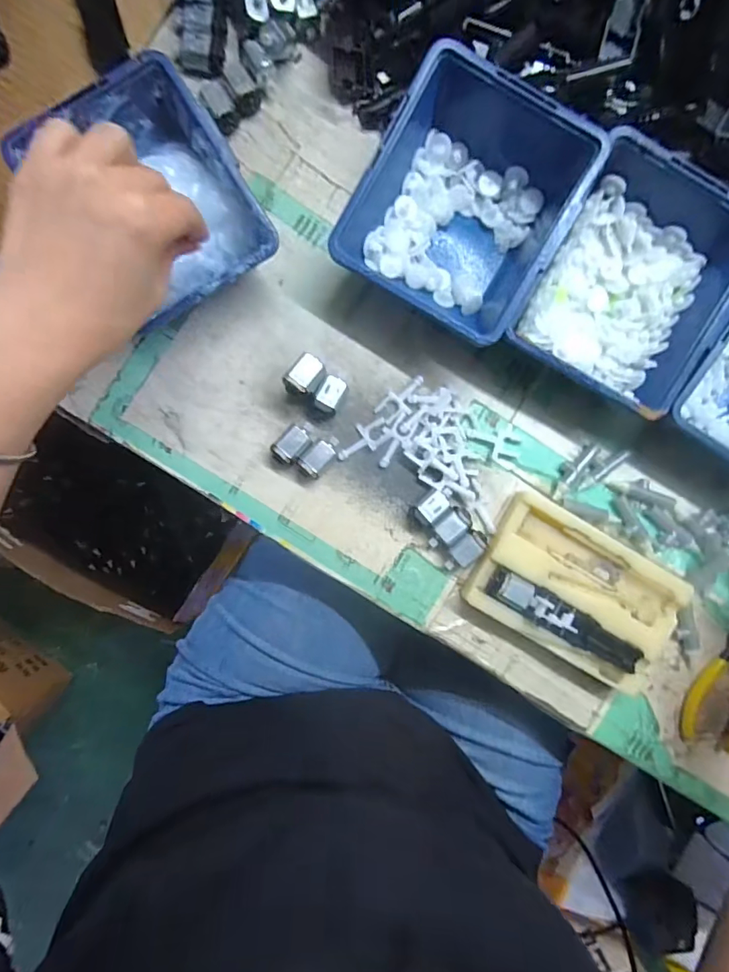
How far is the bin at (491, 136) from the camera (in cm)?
30.2
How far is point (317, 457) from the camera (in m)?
0.321
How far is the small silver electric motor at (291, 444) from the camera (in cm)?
32.7
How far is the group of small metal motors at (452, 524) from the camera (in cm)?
33.2
